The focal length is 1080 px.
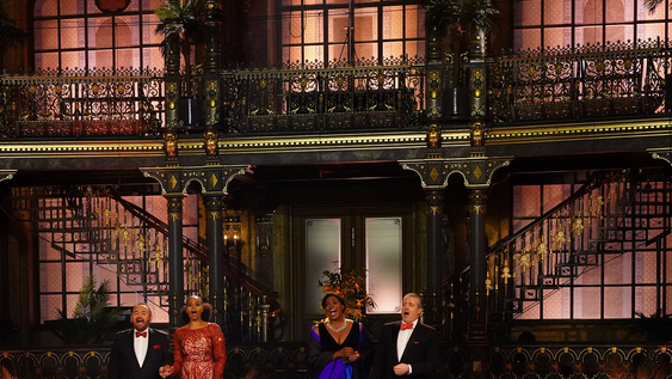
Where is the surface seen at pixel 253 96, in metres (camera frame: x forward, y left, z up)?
(14.50, 1.11, 1.25)

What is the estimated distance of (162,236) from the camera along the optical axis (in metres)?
16.2

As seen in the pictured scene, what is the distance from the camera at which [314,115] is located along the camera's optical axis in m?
14.2

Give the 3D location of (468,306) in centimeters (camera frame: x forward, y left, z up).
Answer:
(1437, -176, -156)

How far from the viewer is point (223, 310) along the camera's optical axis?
46.7 feet

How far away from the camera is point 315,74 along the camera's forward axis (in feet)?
47.2

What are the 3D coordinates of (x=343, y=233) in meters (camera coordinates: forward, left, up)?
(16.76, -0.11, -0.69)

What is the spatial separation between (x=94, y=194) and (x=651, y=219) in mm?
8152

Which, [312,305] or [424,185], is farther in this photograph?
[312,305]

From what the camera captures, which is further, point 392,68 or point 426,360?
point 392,68

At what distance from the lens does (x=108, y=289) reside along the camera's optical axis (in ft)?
55.5

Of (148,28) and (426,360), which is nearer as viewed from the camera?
(426,360)

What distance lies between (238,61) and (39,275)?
470cm

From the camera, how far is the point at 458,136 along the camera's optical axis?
45.5 ft

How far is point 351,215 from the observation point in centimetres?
1676

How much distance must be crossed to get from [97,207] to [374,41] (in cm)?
492

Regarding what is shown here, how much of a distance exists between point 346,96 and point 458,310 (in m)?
3.33

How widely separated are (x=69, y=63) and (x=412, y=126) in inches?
254

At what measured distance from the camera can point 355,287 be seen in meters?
13.2

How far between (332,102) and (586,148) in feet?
11.0

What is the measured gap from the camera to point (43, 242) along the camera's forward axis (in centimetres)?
1719

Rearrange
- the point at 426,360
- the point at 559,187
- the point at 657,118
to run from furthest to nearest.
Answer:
the point at 559,187 > the point at 657,118 > the point at 426,360

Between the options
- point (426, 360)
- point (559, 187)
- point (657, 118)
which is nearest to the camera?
point (426, 360)
